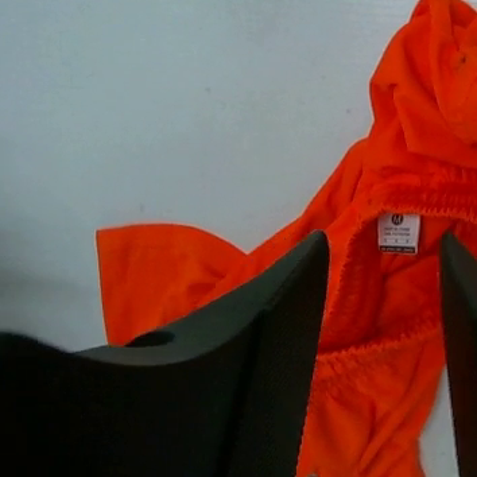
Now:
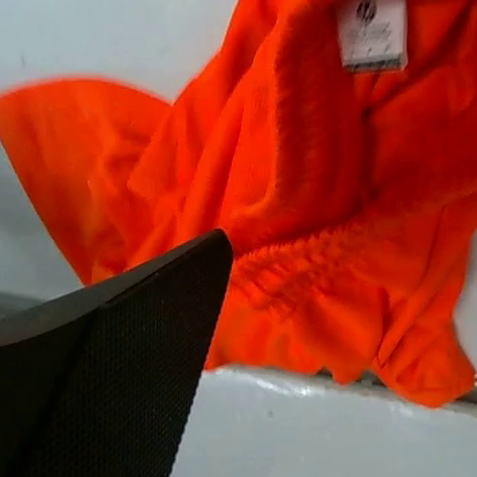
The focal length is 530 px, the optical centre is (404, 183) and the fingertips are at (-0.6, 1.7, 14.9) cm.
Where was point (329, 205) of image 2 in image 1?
[350, 333]
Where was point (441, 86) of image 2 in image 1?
[433, 267]
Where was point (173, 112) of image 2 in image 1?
[246, 260]
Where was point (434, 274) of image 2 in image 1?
[410, 398]
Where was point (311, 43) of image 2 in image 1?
[366, 234]
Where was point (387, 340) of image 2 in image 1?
[368, 449]
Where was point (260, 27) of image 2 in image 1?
[325, 215]
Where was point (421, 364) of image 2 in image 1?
out of view
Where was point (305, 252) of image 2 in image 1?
[334, 362]
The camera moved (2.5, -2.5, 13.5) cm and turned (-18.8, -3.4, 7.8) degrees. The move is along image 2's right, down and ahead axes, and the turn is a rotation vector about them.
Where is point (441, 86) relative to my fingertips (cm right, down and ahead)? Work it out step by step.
Same point in image 1: (433, 267)
Lens distortion: small
With the camera's turn undone = (433, 267) rotated by (18.8, 3.4, -7.8) degrees = (464, 85)
Shift in x = 464 - 441 = 23 px
Pixels from centre = 464 - 404 = 60 px
Depth = (focal length · move right - pixels from centre · move ahead) / shift = (530 · 2.5 - 60 · 13.5) / 23 = (1325 - 810) / 23 = 515 / 23 = 22.4 cm
Right of the camera = (x - centre x) · depth / focal length = (441 - 404) · 22.4 / 530 = 1.6 cm
Down from the camera = (y - centre y) · depth / focal length = (86 - 183) · 22.4 / 530 = -4.1 cm
Offset = (right, down, depth) - fingertips = (1.6, -4.1, 22.4) - (-0.6, 1.7, 14.9) = (2.2, -5.8, 7.5) cm
Would closing now pinch that exact spot? no
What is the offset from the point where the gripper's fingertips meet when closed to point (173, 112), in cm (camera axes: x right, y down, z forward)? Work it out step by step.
Same point in image 1: (246, 260)
Lens distortion: small
With the camera's turn undone = (246, 260) rotated by (18.8, 3.4, -7.8) degrees = (280, 104)
Shift in x = 280 - 173 = 107 px
Pixels from centre = 280 - 404 = -124 px
Depth = (focal length · move right - pixels from centre · move ahead) / shift = (530 · 2.5 - (-124) · 13.5) / 107 = (1325 - (-1674)) / 107 = 2999 / 107 = 28.0 cm
Right of the camera ≈ -12.3 cm
Down from the camera ≈ -3.8 cm
Offset = (right, down, depth) - fingertips = (-12.3, -3.8, 28.0) - (-0.6, 1.7, 14.9) = (-11.7, -5.5, 13.1) cm
Would closing now pinch that exact spot? no
